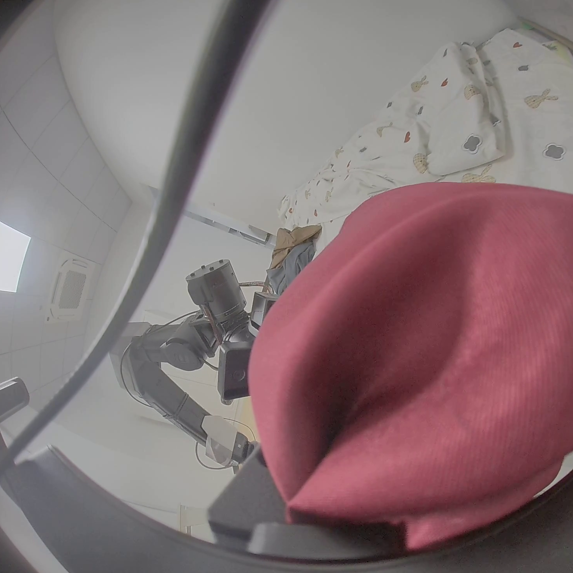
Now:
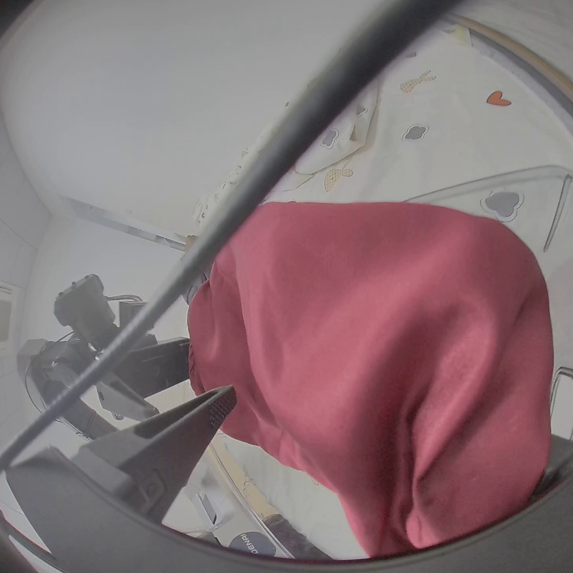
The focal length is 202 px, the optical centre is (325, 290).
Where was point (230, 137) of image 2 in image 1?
[324, 135]
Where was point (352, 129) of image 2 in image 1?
[495, 138]
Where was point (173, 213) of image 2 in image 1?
[256, 207]
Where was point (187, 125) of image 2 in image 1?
[281, 121]
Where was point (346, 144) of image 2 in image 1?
[491, 151]
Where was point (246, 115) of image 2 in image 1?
[343, 114]
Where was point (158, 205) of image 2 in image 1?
[242, 198]
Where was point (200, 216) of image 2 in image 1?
[286, 211]
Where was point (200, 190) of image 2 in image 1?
[286, 186]
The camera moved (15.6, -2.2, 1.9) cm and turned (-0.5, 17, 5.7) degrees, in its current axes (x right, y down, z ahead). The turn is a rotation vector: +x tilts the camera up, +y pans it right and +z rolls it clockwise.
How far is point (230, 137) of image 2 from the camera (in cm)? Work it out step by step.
Same point in image 1: (324, 135)
Lens distortion: too large to triangulate
Depth ≈ 92.3 cm
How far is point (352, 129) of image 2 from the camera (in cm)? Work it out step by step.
Same point in image 1: (495, 138)
Lens distortion: too large to triangulate
Depth ≈ 31.1 cm
